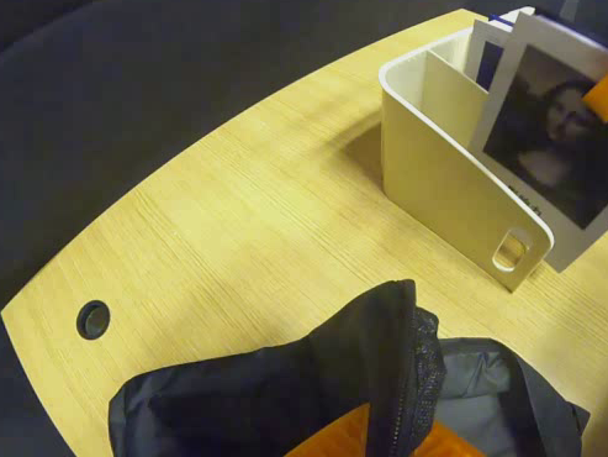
the surface at x=585, y=37 depth ... 7.0 in.
the surface at x=175, y=169/the surface at x=505, y=236 farther from lens ... The surface at x=175, y=169.
the surface at x=377, y=258 z-depth ... 17.3 in.
nearest pick (the surface at x=532, y=100, the surface at x=470, y=278) ... The surface at x=532, y=100.
the surface at x=505, y=236 ↔ the surface at x=532, y=100 distance ... 6.2 in.
